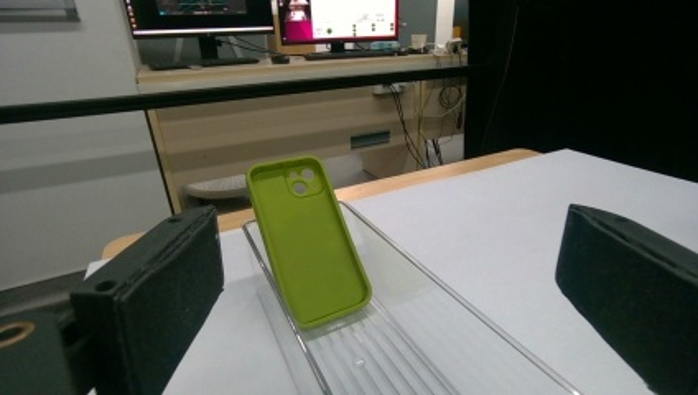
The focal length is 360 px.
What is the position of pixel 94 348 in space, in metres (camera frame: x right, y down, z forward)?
(-0.041, 0.024, 0.057)

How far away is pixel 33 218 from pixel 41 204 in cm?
5.6

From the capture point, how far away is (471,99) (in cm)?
154.3

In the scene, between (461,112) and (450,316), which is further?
(461,112)

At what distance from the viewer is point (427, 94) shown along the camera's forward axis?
173.6 cm

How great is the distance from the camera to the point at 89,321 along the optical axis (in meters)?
0.056

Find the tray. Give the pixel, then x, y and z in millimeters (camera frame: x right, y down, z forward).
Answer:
(428, 328), at (58, 97, 264)

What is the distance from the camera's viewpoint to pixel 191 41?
188.6 cm

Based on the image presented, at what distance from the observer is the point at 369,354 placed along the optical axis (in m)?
0.268

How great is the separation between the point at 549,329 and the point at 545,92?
1378mm

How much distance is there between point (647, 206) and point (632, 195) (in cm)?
3.6

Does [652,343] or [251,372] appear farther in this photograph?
[251,372]

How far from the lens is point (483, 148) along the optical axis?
5.331ft

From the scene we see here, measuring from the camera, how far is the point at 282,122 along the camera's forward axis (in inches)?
59.32

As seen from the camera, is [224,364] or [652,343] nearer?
[652,343]

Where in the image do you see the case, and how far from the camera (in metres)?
(308, 241), 0.321 metres

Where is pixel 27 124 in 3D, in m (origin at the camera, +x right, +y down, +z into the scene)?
(-1.011, -0.229, 1.110)

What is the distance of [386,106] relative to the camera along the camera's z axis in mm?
1678

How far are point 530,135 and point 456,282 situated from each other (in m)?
1.387
